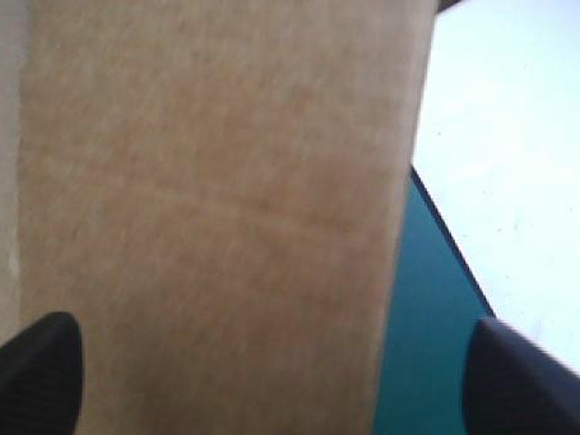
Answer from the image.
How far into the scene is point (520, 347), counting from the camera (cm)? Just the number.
10.7
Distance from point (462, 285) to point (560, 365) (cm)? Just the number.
16.8
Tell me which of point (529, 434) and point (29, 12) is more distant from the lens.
point (29, 12)
